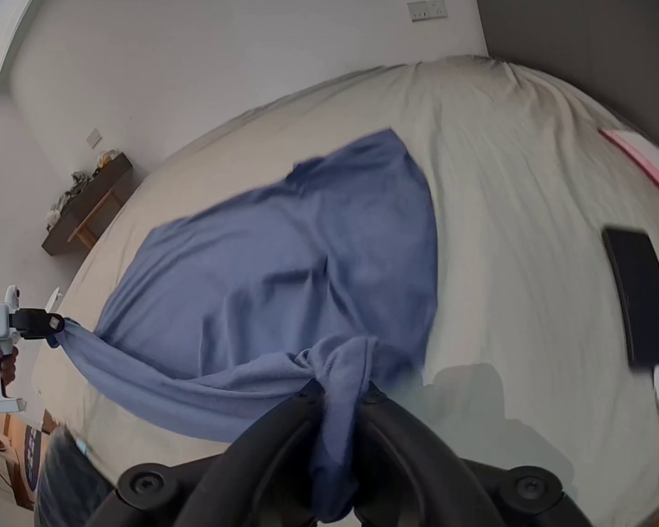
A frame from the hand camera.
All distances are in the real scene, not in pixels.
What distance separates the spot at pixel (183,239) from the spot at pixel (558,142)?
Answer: That's roughly 70.5 cm.
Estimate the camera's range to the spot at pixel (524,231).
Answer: Roughly 22.9 cm.
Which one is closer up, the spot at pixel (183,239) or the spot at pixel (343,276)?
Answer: The spot at pixel (343,276).
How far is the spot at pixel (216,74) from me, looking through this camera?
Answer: Maybe 105.5 cm.
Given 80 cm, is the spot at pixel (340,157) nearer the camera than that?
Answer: Yep
